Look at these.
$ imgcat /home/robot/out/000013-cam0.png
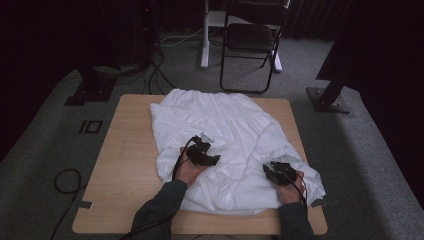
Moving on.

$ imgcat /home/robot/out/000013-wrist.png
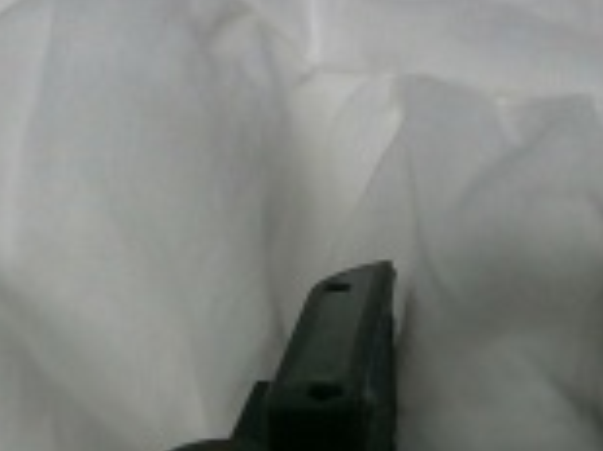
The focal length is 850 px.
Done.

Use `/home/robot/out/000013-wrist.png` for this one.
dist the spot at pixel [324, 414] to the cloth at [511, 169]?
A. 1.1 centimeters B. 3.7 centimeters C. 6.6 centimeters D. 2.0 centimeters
C.
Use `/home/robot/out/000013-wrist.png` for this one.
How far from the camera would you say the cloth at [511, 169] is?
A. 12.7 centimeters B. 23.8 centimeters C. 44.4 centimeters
A.
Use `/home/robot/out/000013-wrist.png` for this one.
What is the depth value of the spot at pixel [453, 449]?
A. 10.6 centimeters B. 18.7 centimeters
A.
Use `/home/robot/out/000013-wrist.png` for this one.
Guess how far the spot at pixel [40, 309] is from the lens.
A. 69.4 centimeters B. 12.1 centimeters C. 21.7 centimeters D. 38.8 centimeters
B.
